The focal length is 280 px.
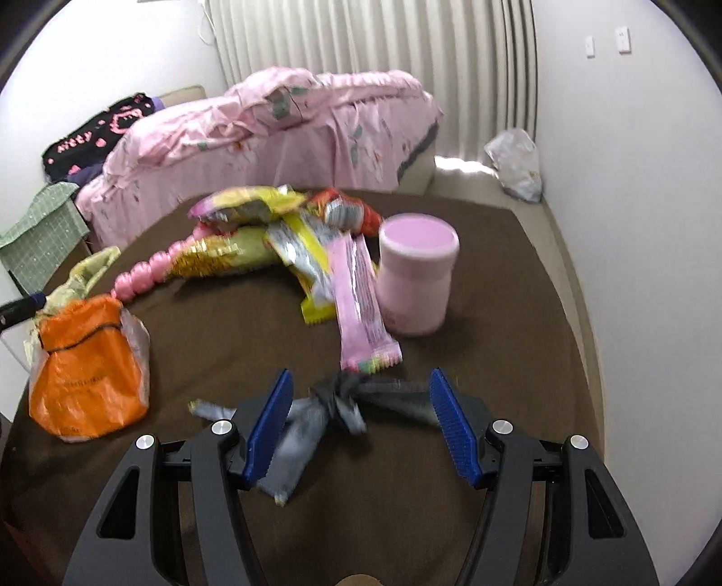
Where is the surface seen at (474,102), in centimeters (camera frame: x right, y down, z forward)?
(81.4, -144.3, 149.7)

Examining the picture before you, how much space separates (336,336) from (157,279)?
0.652ft

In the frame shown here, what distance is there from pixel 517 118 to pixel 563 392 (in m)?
2.114

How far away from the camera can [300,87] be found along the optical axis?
348mm

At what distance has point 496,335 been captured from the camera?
183mm

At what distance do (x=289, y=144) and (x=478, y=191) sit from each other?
55.67 inches

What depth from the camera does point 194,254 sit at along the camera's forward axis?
8.50 inches

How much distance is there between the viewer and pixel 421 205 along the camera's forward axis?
341mm

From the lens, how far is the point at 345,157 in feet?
1.535

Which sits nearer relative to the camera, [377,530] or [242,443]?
[242,443]

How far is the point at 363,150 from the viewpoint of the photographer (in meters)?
0.516

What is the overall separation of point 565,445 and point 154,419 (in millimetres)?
217

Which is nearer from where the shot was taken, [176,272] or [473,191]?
[176,272]

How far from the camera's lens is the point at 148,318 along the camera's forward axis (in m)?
0.202

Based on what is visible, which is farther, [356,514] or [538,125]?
[538,125]

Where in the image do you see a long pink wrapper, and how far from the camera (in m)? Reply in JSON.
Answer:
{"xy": [361, 293], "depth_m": 0.180}

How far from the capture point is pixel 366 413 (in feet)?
0.478

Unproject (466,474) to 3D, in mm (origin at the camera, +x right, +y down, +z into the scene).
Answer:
(30, 49, 65)
